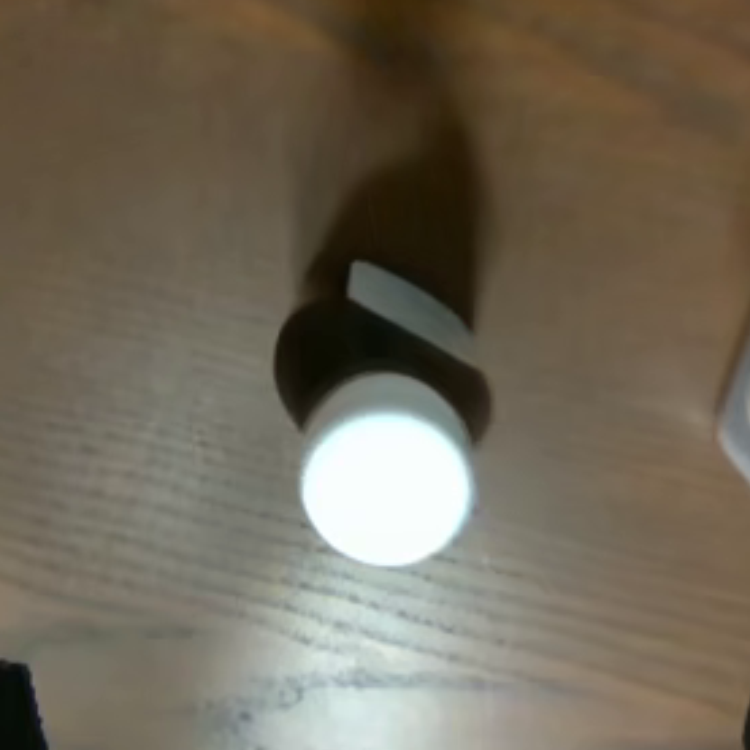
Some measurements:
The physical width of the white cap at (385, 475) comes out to 3 cm.
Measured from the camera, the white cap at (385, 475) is 15 cm away.
